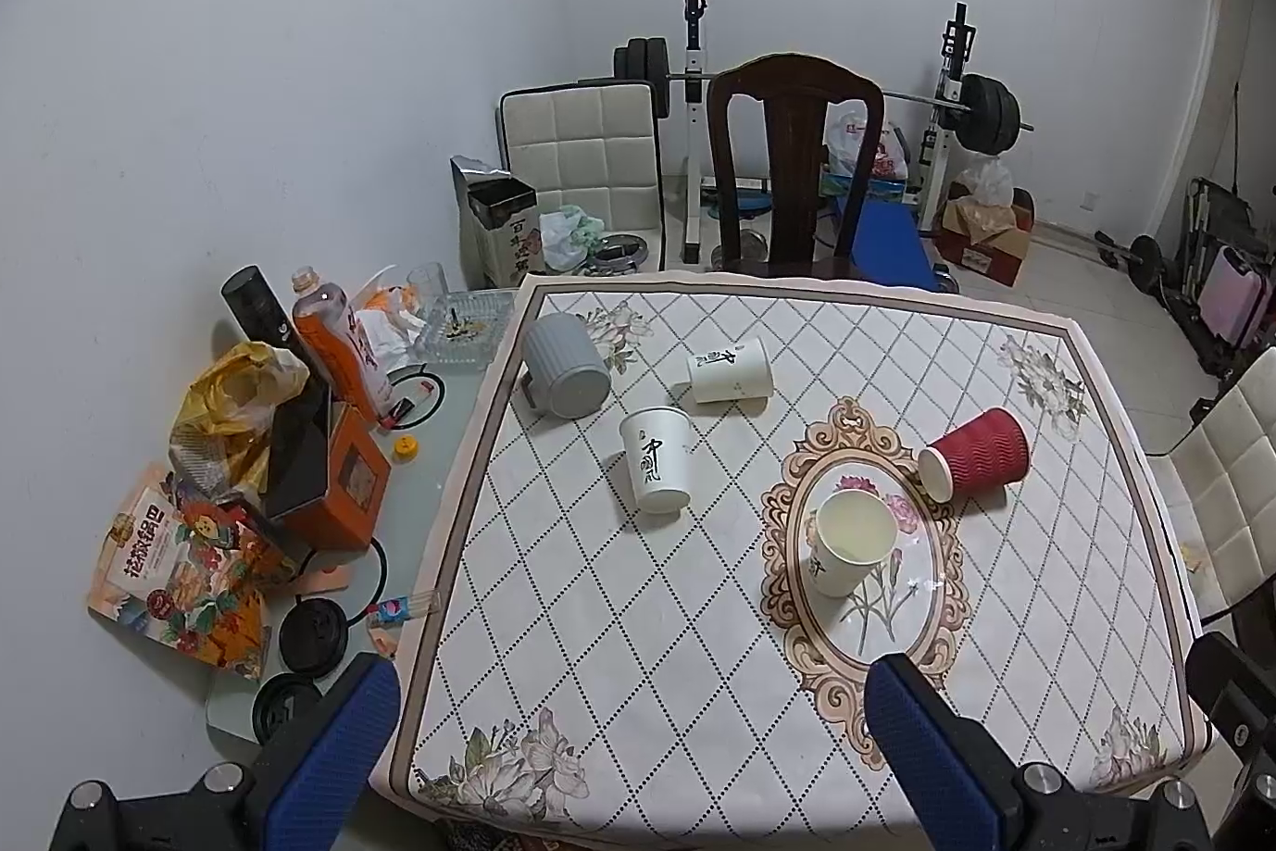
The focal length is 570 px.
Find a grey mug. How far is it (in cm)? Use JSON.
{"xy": [565, 382], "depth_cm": 62.7}
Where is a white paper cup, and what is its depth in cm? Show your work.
Location: (657, 437)
Edge pixels: (655, 407), (655, 513)
Size in pixels = 513 - 407 = 106 px
Actual size ≈ 10.8 cm
Depth = focal length * actual size / size in pixels = 570 * 10.8 / 106 = 58.1 cm
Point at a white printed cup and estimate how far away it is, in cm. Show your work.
Location: (724, 374)
Edge pixels: (690, 383), (769, 365)
Size in pixels = sqrt((769 - 690)^2 + (383 - 365)^2) = 81 px
Actual size ≈ 9.3 cm
Depth = focal length * actual size / size in pixels = 570 * 9.3 / 81 = 65.4 cm
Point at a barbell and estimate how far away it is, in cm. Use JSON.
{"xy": [986, 124], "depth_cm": 147.2}
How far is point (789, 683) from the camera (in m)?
0.48
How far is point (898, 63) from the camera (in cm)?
168.1
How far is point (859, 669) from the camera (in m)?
0.48
